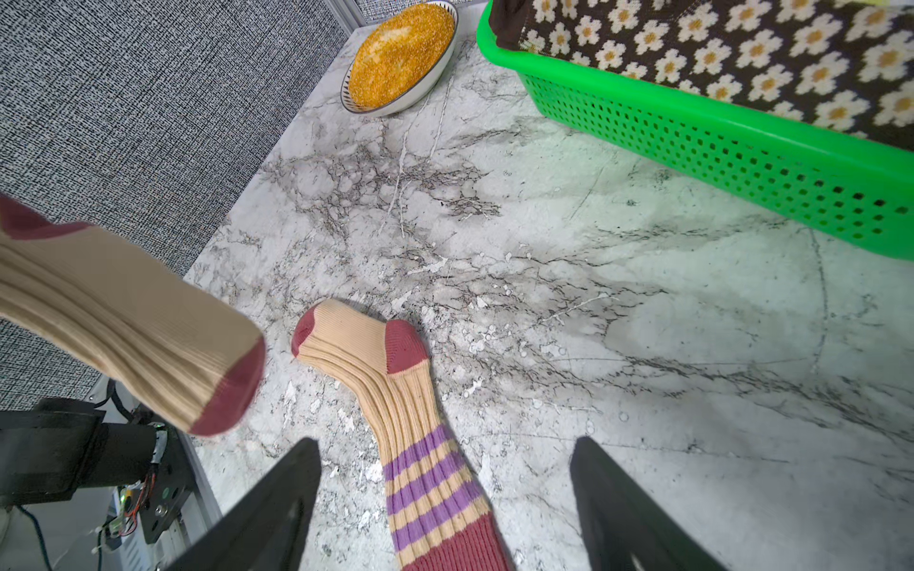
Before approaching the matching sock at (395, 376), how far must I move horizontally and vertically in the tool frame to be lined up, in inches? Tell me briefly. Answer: You'd move 2in to the left and 5in down.
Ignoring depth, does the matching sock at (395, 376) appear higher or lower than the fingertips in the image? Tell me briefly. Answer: The matching sock at (395, 376) is higher in the image.
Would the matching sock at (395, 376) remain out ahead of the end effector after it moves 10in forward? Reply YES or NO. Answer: NO
